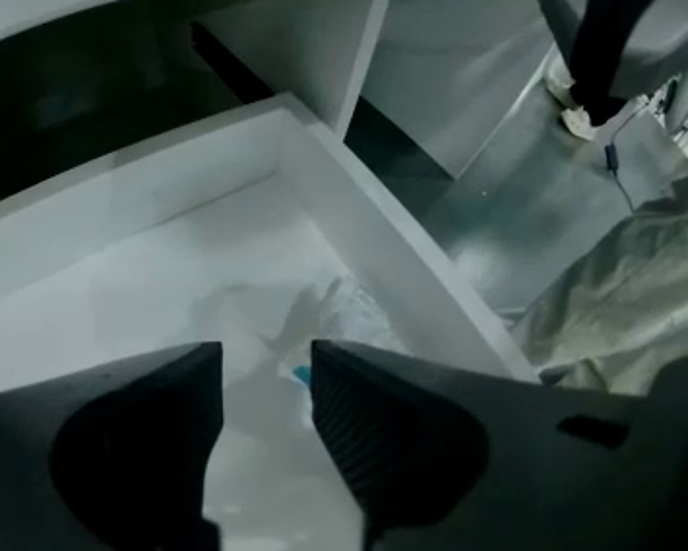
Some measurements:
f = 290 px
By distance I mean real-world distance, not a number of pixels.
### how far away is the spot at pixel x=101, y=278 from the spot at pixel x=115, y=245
3.0cm.

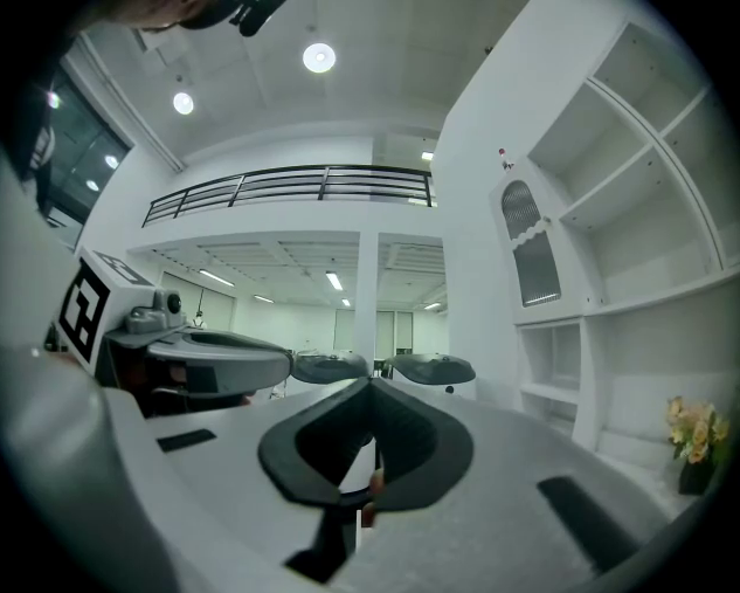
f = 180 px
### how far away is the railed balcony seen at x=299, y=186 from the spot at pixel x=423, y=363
280.7cm.

